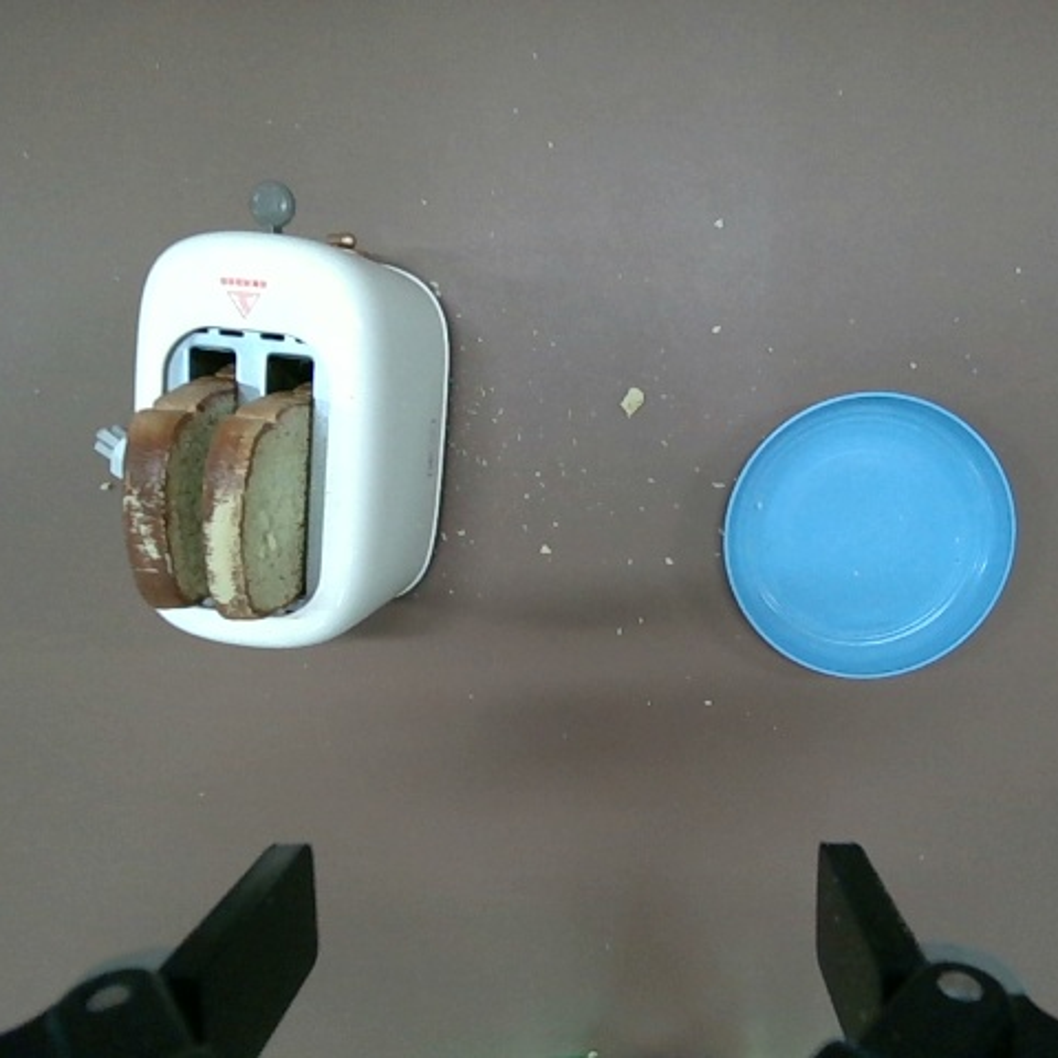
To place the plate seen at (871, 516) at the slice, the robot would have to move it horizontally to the left in the image.
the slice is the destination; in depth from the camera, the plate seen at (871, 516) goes closer
